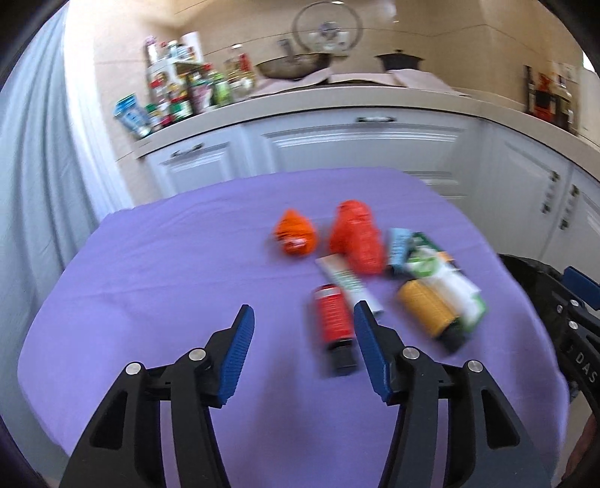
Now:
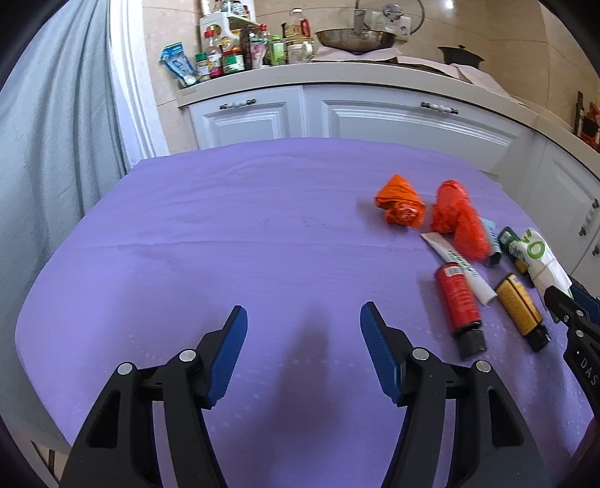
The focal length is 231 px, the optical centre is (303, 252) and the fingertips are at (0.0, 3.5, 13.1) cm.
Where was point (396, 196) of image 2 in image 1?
[286, 230]
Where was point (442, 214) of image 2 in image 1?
[334, 237]
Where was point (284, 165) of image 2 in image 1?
[216, 211]
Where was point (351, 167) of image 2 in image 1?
[271, 203]
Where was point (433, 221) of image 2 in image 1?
[332, 243]
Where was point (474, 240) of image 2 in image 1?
[359, 258]
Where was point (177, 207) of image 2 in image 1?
[132, 261]
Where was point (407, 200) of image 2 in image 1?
[295, 231]
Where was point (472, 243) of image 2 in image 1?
[358, 261]
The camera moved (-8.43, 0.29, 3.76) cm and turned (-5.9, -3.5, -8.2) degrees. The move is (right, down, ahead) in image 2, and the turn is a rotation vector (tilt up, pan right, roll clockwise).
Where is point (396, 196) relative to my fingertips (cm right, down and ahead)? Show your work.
Match in image 1: (286, 230)
Lens distortion: too large to triangulate
Depth by eye ≈ 19.8 cm
Right of the camera ≈ 8.7 cm
Down from the camera ≈ -5.2 cm
From the fingertips = (right, down, depth) − fingertips = (8.7, -5.2, 19.8) − (0.0, 3.5, 13.1) = (8.7, -8.7, 6.7) cm
Is that point where the fingertips would close? no
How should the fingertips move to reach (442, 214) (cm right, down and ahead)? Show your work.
Match in image 1: (334, 237)
Lens distortion: too large to triangulate
Depth by eye ≈ 19.0 cm
Right of the camera ≈ 13.3 cm
Down from the camera ≈ -3.6 cm
From the fingertips = (right, down, depth) − fingertips = (13.3, -3.6, 19.0) − (0.0, 3.5, 13.1) = (13.3, -7.1, 5.9) cm
Is that point where the fingertips would close? no
